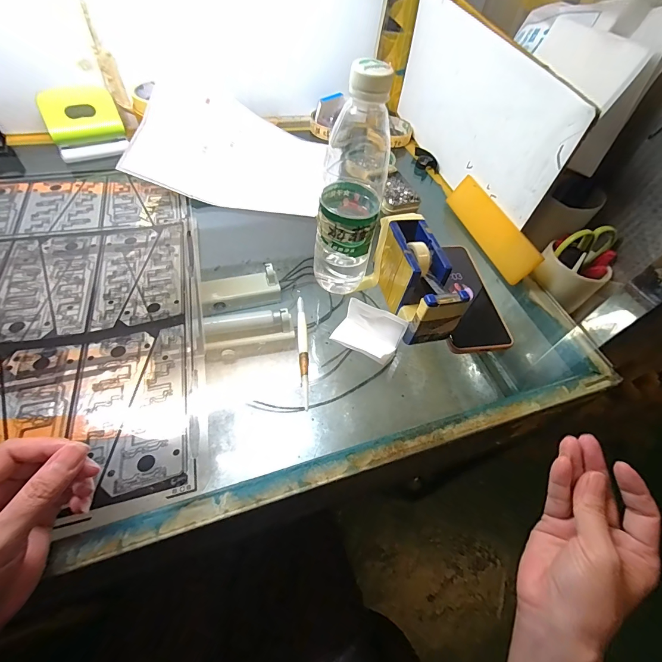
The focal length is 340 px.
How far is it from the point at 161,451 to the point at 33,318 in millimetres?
216

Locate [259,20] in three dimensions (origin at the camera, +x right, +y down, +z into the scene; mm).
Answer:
(-129, -564, 603)

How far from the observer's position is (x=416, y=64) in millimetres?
612

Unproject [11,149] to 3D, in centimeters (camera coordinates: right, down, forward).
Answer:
(-51.9, -29.7, 55.6)

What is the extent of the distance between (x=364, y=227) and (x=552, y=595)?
1.066 feet

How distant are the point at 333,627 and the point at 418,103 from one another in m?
0.828

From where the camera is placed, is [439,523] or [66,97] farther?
[439,523]

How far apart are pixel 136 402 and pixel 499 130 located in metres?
0.546

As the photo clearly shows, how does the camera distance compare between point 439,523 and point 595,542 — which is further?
point 439,523

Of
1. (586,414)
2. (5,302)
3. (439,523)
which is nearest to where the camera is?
(5,302)

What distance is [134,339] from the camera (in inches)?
14.09

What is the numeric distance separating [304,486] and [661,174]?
1.721ft

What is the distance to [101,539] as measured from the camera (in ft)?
0.870

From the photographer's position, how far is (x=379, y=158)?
0.571 m

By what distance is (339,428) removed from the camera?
49.3cm

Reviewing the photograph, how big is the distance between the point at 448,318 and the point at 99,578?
47.6 centimetres

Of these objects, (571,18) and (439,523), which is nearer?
(571,18)

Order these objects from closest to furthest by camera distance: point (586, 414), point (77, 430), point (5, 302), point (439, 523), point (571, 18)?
point (77, 430) → point (5, 302) → point (571, 18) → point (586, 414) → point (439, 523)

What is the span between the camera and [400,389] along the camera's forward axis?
0.537 m

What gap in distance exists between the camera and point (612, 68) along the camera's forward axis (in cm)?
36.5

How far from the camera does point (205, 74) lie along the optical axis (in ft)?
1.977

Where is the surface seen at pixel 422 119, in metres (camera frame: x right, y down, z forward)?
(0.174, -0.399, 0.627)

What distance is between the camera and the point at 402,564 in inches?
37.76
